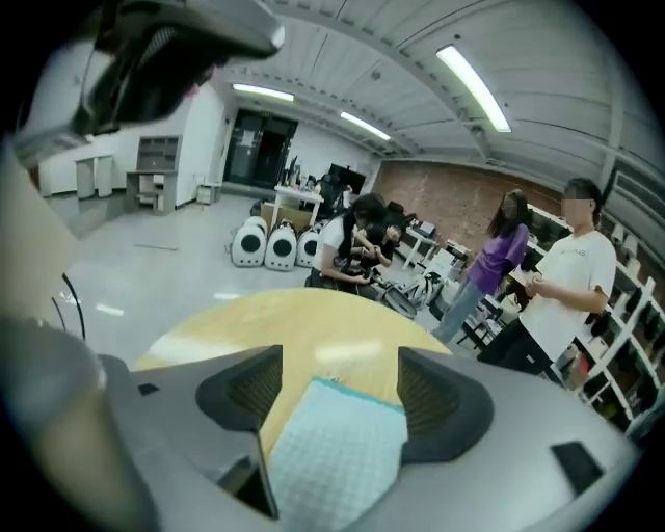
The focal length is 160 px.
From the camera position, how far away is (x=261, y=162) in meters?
3.94

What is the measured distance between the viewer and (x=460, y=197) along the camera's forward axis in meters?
2.43

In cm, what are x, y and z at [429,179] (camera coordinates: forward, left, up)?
(308.8, -222.5, 217.7)

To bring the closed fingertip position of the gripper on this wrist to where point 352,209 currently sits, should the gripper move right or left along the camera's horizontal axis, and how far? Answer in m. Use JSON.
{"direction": "right", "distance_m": 0.120}

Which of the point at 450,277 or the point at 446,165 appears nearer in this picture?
the point at 450,277

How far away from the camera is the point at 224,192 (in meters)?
3.83

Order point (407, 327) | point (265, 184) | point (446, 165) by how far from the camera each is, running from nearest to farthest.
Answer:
1. point (407, 327)
2. point (446, 165)
3. point (265, 184)

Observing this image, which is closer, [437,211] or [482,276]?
[482,276]

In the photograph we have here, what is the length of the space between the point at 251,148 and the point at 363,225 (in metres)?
5.00

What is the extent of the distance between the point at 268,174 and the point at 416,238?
457.1cm

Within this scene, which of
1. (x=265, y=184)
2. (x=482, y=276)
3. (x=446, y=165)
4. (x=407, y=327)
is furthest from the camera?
(x=265, y=184)

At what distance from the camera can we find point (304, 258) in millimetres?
1742

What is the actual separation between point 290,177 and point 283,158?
110.10 inches

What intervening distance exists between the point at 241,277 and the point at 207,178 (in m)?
3.45

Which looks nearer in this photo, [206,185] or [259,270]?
[259,270]

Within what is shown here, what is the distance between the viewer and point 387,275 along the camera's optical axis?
2.52 metres

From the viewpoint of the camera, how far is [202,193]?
2.57m

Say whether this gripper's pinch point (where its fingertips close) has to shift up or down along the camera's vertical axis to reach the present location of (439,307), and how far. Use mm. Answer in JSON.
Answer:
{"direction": "down", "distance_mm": 420}

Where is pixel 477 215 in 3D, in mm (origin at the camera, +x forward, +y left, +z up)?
(2147, -2520, 989)

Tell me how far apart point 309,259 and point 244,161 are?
4.44 meters

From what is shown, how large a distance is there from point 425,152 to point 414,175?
73.2 cm

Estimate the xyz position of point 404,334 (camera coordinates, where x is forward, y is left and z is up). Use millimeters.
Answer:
(326, -157, -143)

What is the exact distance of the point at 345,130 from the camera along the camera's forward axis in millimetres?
3556

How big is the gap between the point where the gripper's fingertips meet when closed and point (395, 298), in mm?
1851

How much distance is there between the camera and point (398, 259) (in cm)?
347.2

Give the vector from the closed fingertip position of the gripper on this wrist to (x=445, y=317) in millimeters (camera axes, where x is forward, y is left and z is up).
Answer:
(1142, -1016, -373)

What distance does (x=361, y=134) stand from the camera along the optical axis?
3.58 meters
